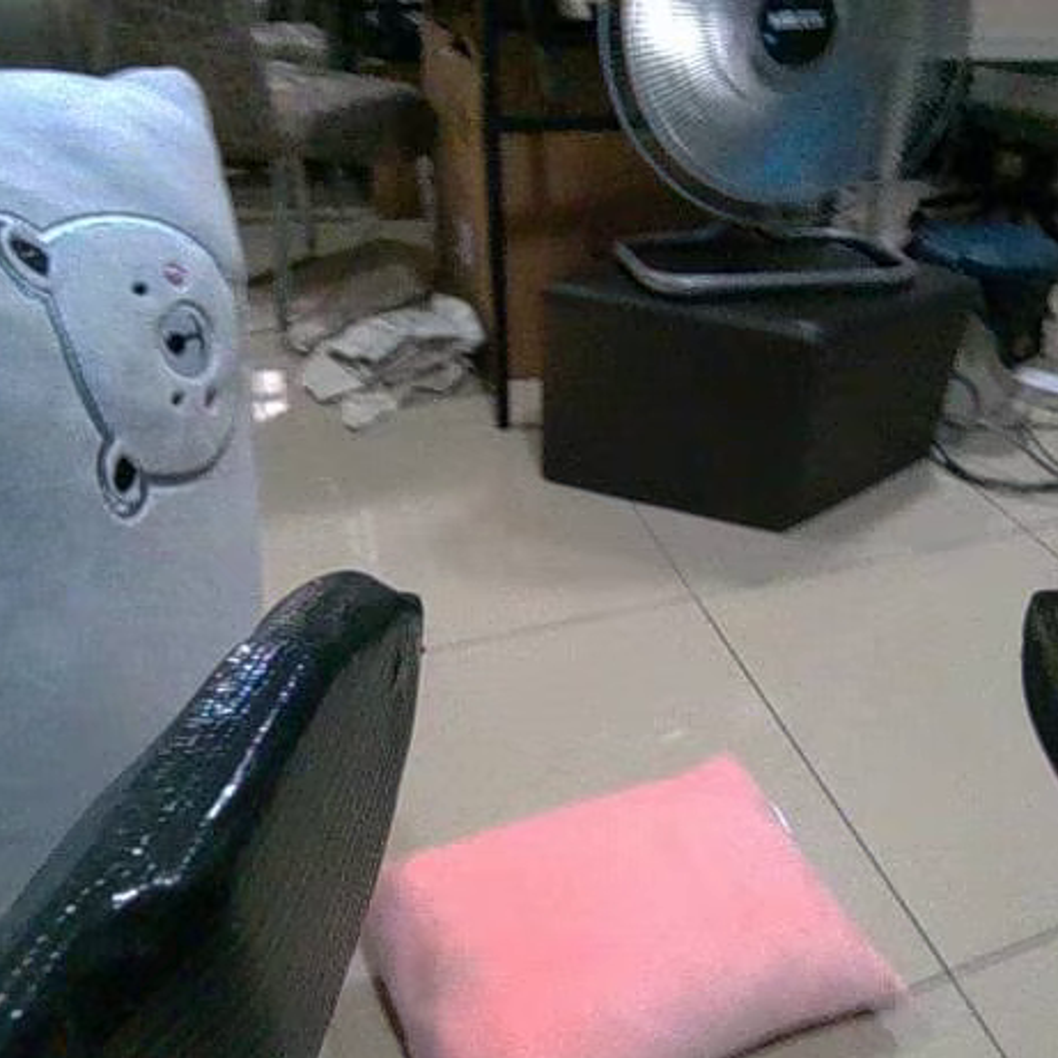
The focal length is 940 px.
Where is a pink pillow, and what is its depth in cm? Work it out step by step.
Pixel: (620, 928)
Opposite edges: (392, 1021), (825, 885)
Apparent span = √((825 − 392)² + (1021 − 885)²) = 454 px
Actual span ≈ 33.1 cm
Distance = focal length × actual span ÷ apparent span = 940 × 33.1 ÷ 454 = 68.5 cm
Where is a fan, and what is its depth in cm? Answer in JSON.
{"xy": [781, 92], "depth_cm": 110.5}
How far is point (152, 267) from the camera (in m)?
0.275
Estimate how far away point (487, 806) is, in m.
0.867
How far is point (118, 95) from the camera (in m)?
0.289
